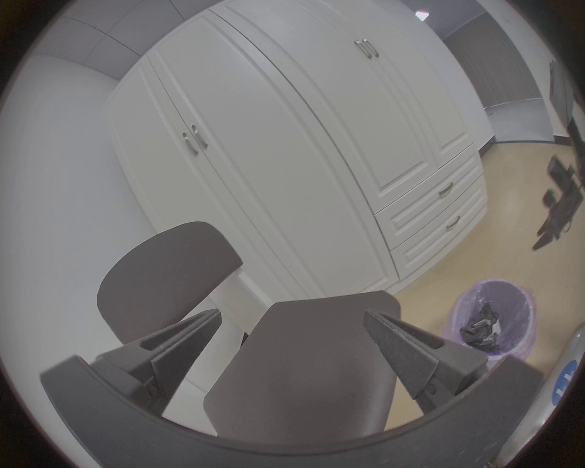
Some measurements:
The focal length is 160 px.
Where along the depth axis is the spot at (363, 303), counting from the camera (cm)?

Around 27.8 centimeters

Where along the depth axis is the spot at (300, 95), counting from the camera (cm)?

Around 44.0 centimeters

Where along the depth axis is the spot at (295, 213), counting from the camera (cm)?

Around 55.6 centimeters

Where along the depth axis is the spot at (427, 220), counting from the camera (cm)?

Around 56.5 centimeters

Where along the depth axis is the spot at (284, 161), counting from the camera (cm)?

Around 50.5 centimeters

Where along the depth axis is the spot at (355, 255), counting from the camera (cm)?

Around 60.7 centimeters

